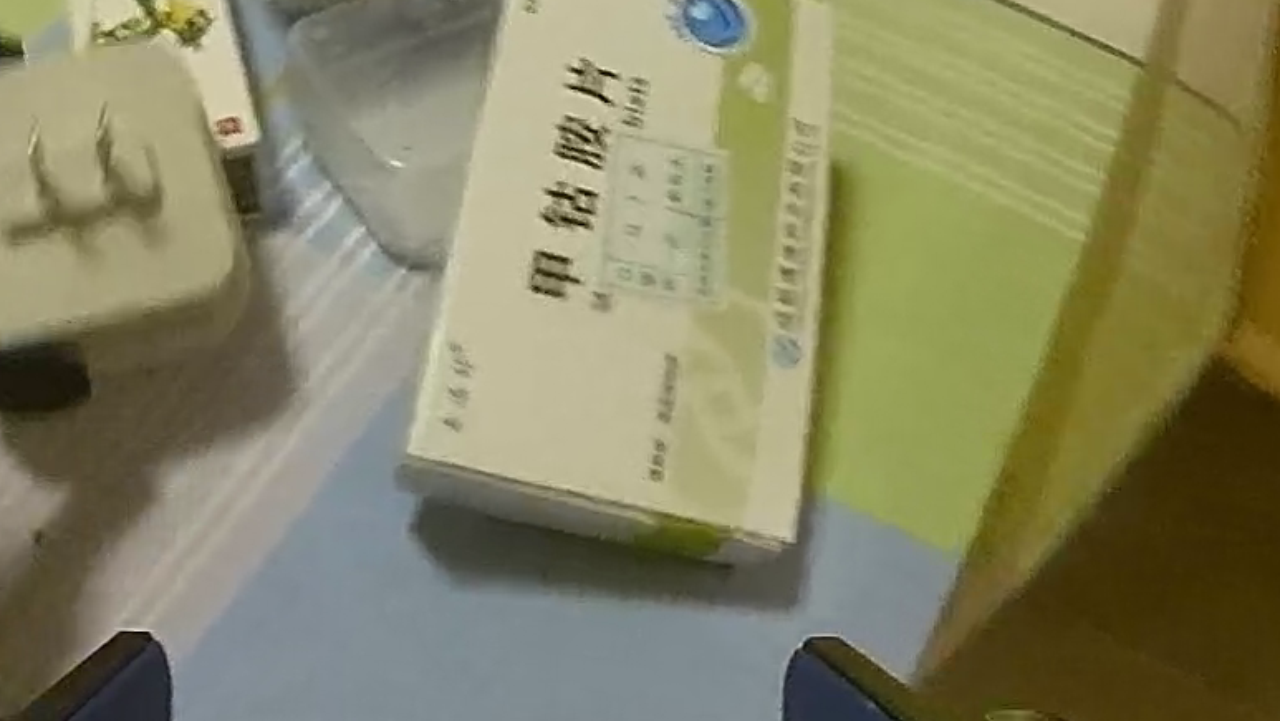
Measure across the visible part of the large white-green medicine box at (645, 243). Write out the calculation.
Actual size: about 7.0 cm
Endpoints: (461, 203), (824, 282)
Apparent size = sqrt((824 - 461)^2 + (282 - 203)^2) = 371 px
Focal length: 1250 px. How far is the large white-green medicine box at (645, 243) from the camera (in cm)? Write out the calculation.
Depth = focal length * actual size / apparent size = 1250 * 7.0 / 371 = 23.6 cm
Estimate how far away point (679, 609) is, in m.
0.23
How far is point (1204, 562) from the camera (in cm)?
13.4
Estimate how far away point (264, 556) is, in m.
0.24
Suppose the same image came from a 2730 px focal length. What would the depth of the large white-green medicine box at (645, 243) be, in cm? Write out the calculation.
Depth = focal length * actual size / apparent size = 2730 * 7.0 / 371 = 51.5 cm
